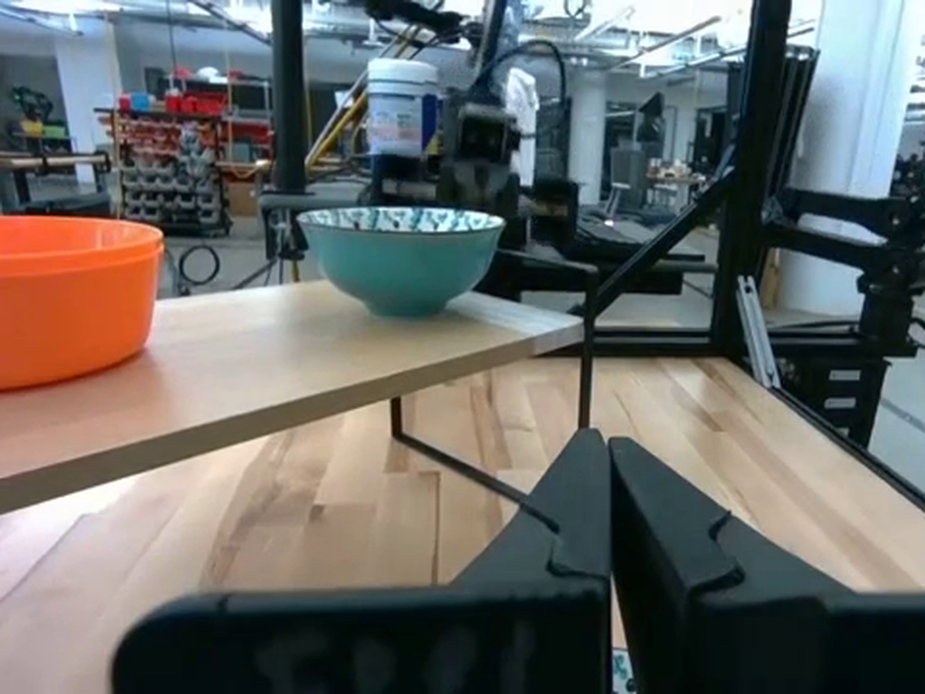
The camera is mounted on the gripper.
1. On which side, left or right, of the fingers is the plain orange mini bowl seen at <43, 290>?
left
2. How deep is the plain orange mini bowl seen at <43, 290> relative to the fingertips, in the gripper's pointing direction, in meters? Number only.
0.130
